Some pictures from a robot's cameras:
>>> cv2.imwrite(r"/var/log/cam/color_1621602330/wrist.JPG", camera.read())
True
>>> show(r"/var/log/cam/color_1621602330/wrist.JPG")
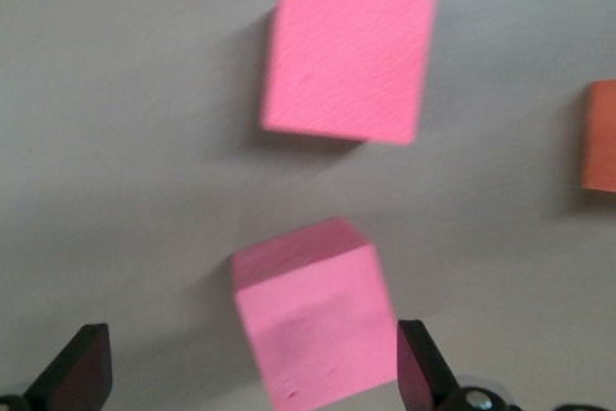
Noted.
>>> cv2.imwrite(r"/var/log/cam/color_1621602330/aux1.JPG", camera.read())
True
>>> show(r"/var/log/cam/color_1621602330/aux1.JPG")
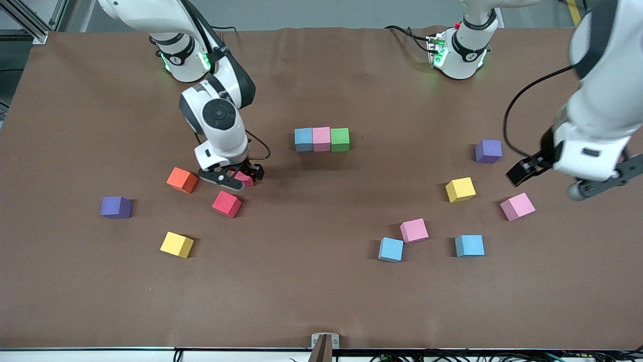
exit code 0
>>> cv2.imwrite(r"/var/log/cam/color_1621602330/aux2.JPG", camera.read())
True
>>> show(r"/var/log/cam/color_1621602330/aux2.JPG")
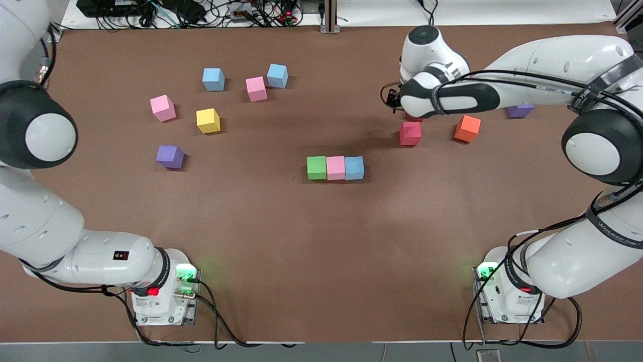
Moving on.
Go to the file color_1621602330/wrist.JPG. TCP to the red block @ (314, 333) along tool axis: 30 mm
